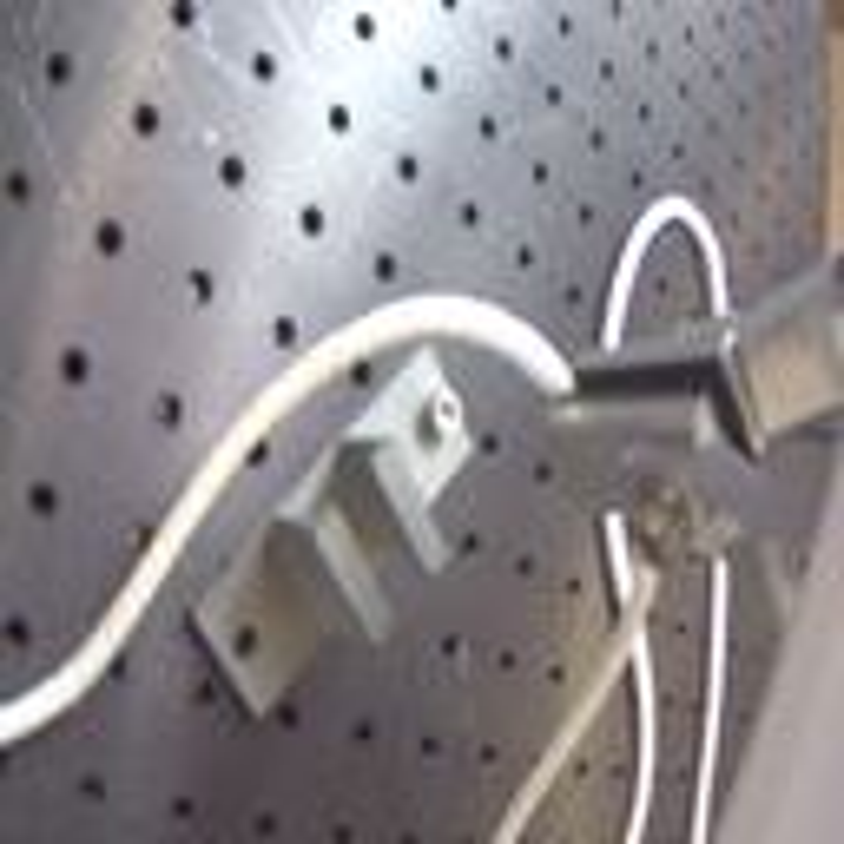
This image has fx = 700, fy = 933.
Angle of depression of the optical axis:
55 deg
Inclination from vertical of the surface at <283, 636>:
89 deg
